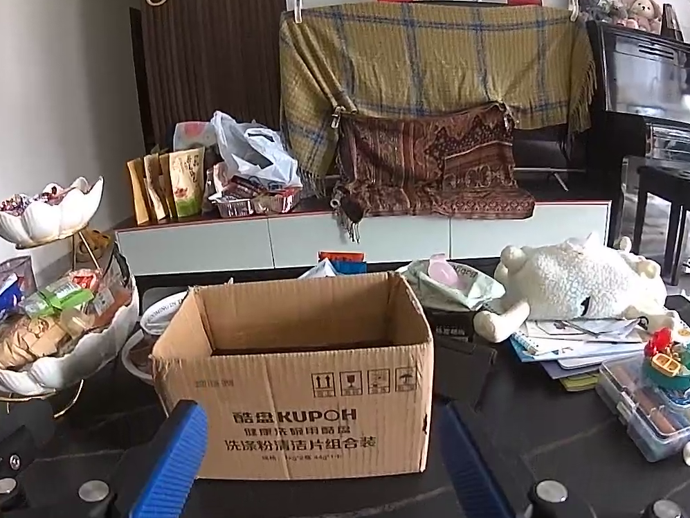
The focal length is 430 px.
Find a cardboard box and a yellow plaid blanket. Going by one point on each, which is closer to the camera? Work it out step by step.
Cardboard box: at (313, 378), depth ≈ 32.5 cm
Yellow plaid blanket: at (374, 59), depth ≈ 142.9 cm
Compare the depths: 32.5 < 142.9
Closer: cardboard box
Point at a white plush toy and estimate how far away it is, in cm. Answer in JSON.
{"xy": [574, 278], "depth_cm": 50.0}
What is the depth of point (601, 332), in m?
0.482
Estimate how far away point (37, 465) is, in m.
0.400
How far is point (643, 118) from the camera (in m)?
1.050
